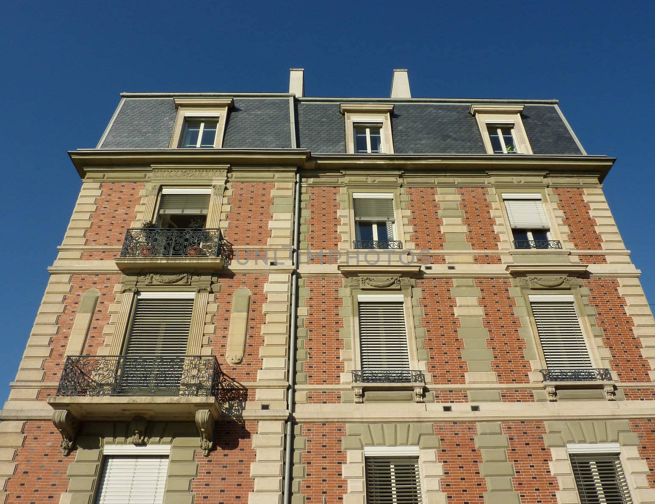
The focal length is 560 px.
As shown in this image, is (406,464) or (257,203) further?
(257,203)

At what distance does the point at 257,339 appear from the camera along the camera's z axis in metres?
12.0

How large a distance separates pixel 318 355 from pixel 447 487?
358 centimetres

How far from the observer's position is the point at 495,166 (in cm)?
1523

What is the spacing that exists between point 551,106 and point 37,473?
1658 cm

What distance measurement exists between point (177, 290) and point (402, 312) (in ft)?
16.8

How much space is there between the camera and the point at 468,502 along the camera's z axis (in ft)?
33.0

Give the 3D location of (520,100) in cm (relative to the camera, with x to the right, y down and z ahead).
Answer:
(596, -466, 1721)

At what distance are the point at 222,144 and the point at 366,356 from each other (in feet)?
24.0

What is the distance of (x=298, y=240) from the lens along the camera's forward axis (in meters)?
13.8

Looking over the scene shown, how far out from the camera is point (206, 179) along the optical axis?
48.5ft

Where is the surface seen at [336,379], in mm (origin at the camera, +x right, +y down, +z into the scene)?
(193, 2643, 11531)

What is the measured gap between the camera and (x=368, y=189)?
14.9 meters

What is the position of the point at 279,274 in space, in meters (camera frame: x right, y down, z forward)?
(-1.11, 0.52, 13.00)

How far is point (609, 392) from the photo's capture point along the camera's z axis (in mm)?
11368

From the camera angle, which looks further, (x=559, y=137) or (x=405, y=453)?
(x=559, y=137)

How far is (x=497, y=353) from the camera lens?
1191 cm

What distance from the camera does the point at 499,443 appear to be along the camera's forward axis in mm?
10742

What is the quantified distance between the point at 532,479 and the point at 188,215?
32.6ft

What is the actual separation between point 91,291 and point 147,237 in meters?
1.76

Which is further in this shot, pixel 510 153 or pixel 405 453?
pixel 510 153
